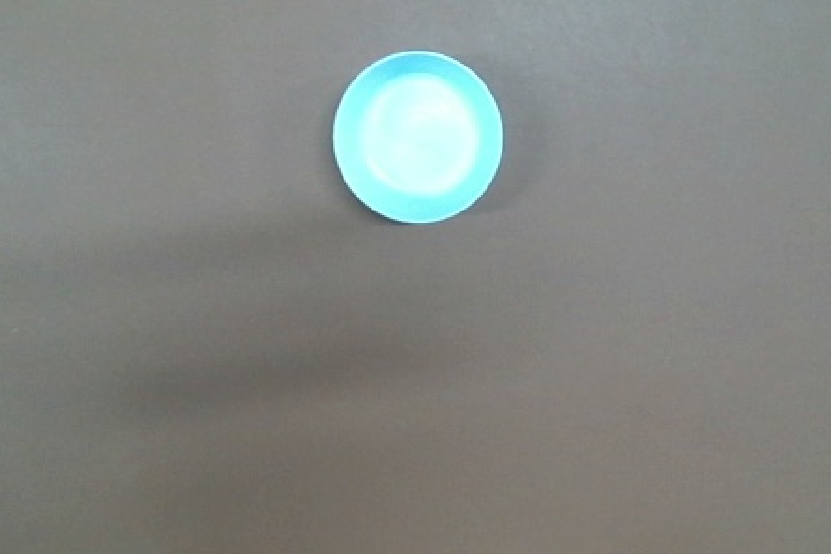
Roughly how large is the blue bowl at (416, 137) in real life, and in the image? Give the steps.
True size ≈ 12.3 cm
Edges: (357, 198), (477, 77)
Size in the image = √((477 − 357)² + (198 − 77)²) = 170 px
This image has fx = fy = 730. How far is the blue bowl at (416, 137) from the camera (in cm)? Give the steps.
Depth = focal length × true size ÷ size in the image = 730 × 12.3 ÷ 170 = 52.8 cm
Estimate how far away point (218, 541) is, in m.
0.647
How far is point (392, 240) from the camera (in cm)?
57.1
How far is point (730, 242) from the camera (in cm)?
56.9
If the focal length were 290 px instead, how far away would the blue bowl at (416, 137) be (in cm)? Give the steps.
Depth = focal length × true size ÷ size in the image = 290 × 12.3 ÷ 170 = 21.0 cm
